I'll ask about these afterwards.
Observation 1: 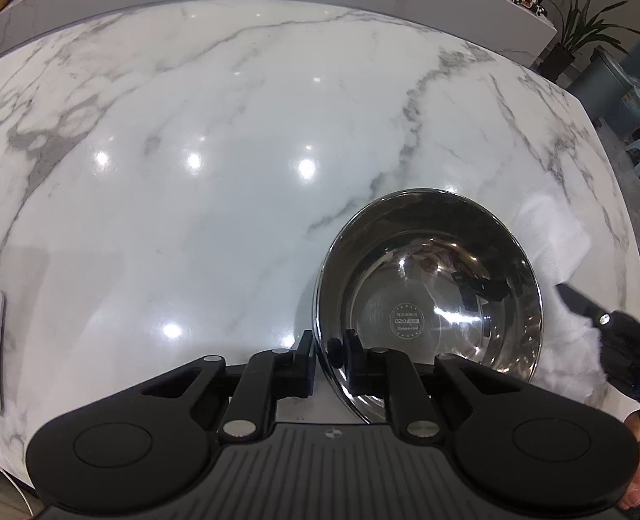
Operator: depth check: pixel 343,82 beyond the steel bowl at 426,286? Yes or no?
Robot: Yes.
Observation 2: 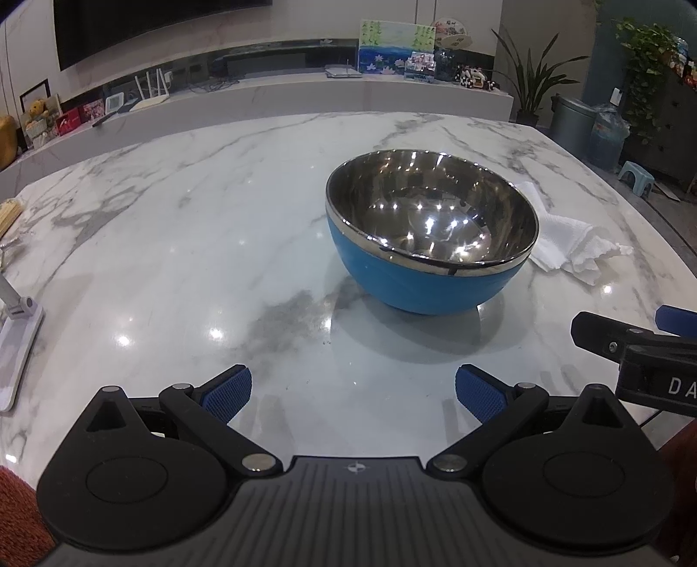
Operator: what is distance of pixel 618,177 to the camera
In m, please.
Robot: ~1.569 m.
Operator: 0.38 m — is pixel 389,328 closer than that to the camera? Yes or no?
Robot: Yes.
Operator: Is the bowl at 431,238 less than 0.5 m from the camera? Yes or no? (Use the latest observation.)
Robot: Yes.
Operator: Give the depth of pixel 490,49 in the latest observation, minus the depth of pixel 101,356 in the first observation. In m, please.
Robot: 1.174 m.
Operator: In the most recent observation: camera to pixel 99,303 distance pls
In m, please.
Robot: ~0.210 m.
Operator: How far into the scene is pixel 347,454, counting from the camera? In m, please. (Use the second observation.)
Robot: ~0.152 m.
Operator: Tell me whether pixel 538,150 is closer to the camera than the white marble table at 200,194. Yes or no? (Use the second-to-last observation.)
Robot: No.
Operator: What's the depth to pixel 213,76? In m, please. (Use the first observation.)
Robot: ~0.257 m.
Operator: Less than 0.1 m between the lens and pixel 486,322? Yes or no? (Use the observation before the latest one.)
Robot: No.
